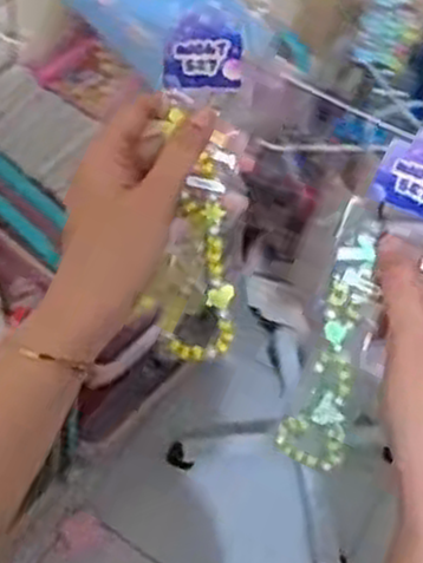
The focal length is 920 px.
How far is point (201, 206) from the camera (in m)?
0.486
